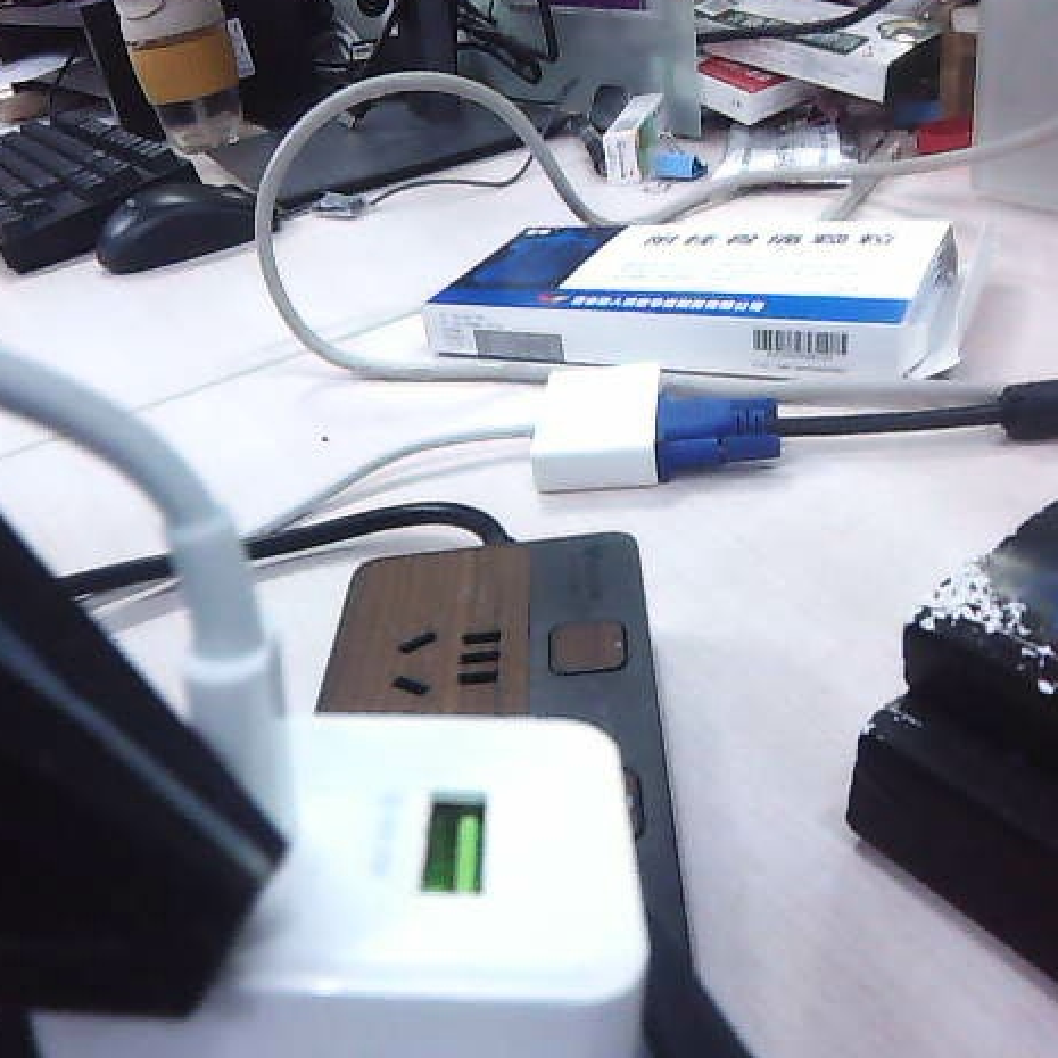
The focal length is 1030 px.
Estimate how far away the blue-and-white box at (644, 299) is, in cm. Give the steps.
Actual span ≈ 20.0 cm
Edge pixels: (433, 299), (956, 299)
Span in pixels = 956 − 433 = 523 px
Distance = focal length × actual span / span in pixels = 1030 × 20.0 / 523 = 39.4 cm
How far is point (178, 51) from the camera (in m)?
0.90
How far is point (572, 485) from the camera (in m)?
0.33
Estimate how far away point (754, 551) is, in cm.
28.7
